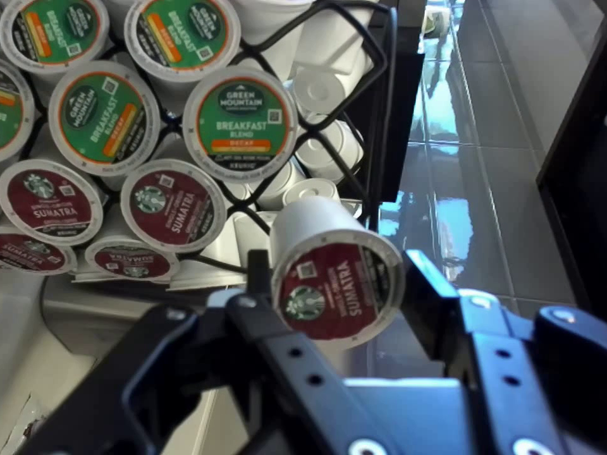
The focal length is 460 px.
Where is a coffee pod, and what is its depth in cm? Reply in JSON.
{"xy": [339, 280], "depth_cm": 16.4}
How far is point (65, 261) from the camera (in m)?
0.276
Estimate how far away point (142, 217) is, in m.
0.228
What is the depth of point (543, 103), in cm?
95.1
